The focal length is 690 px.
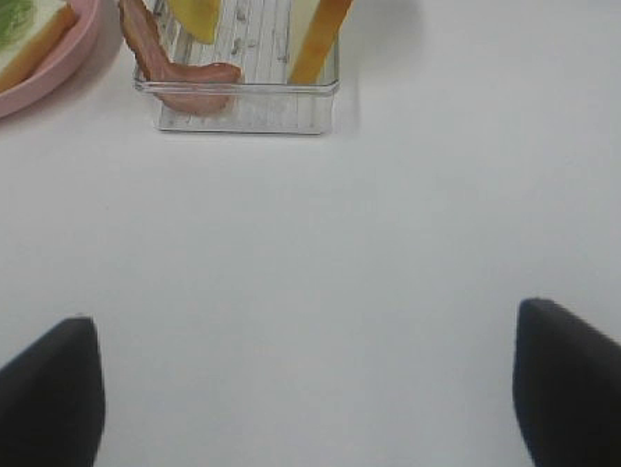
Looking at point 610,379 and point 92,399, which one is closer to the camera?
point 610,379

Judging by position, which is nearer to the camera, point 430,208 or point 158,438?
point 158,438

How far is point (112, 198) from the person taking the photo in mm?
440

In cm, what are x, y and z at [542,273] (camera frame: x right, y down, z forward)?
(13.3, 2.3, 40.7)

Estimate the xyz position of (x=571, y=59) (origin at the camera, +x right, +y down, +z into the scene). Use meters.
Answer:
(0.193, -0.129, 0.514)

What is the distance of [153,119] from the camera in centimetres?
46.9

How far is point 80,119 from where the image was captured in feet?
1.58

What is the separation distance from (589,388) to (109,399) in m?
0.31

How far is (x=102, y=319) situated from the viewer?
1.281 ft

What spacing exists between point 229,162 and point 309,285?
0.11 meters

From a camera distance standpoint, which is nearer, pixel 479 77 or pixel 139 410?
pixel 139 410

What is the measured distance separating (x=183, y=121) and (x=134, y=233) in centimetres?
9.1

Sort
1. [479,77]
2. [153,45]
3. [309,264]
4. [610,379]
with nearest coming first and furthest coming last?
[610,379] < [309,264] < [153,45] < [479,77]

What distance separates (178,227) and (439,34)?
0.26 m

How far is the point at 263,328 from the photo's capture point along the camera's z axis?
15.23 inches

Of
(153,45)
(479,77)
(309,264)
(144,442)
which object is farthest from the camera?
(479,77)

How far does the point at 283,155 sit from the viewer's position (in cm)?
46.0

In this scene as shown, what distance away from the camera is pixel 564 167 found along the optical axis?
0.45 meters

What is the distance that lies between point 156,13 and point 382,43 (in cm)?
17.0

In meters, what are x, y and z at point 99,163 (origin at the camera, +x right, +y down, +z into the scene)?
(-0.140, -0.046, 0.457)

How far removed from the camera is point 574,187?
17.48 inches

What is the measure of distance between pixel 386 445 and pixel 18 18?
0.39 m

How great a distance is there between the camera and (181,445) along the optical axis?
0.35 m
